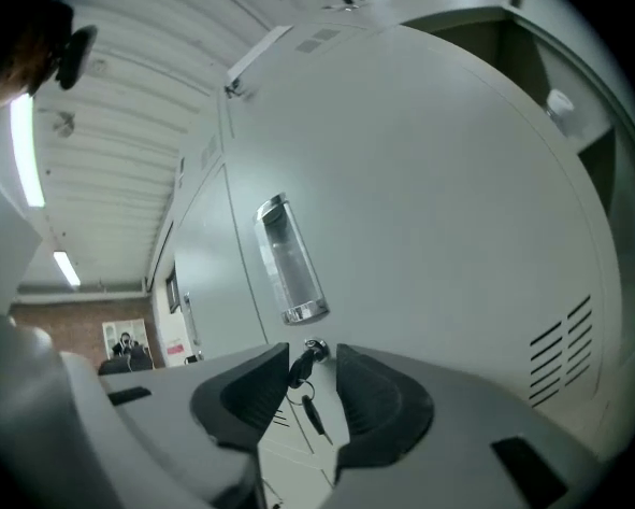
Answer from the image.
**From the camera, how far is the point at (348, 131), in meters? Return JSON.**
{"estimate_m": 0.112}

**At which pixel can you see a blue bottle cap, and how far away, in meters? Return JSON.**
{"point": null, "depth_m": null}

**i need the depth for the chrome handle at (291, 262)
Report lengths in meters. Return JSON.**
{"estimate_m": 0.125}

